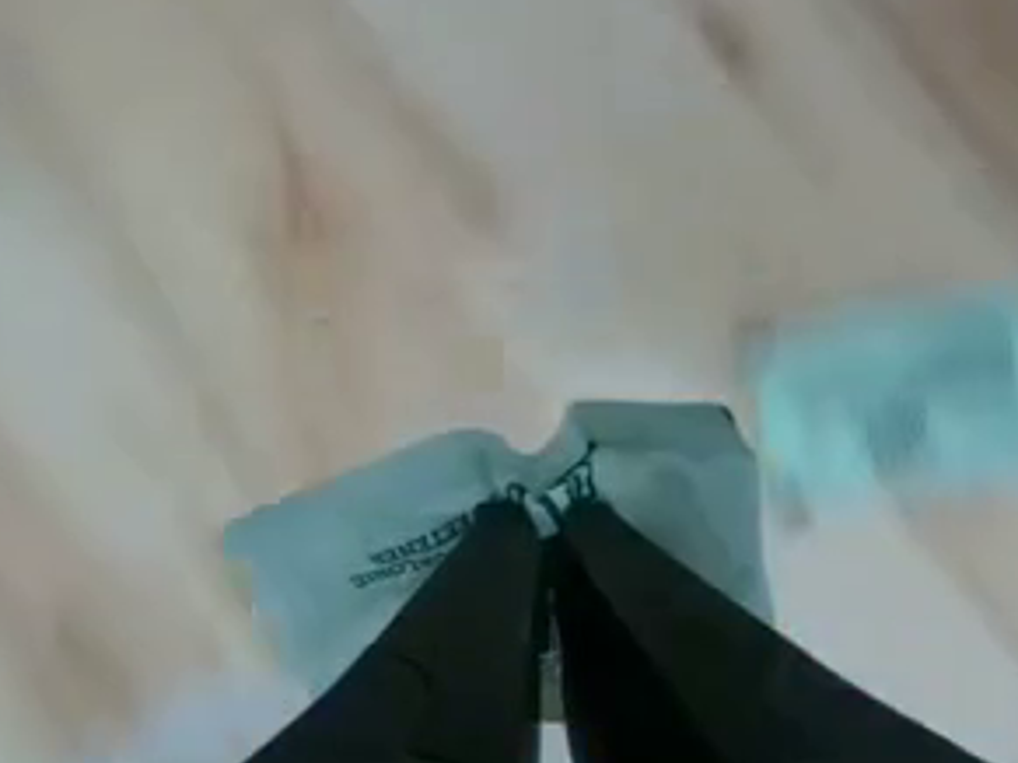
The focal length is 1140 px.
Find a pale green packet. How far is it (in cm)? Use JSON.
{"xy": [925, 397], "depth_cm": 21.2}
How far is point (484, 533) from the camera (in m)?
0.099
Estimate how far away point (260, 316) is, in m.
0.246
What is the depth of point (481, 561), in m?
0.091
